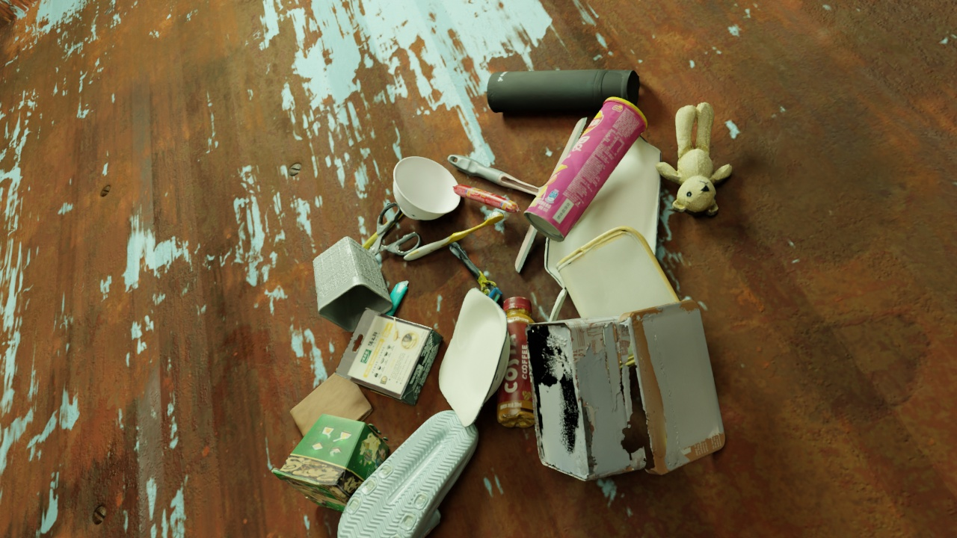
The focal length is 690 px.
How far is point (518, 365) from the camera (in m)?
0.902
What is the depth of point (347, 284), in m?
1.046
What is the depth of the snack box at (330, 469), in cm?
95.5
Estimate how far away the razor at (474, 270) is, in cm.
104.9
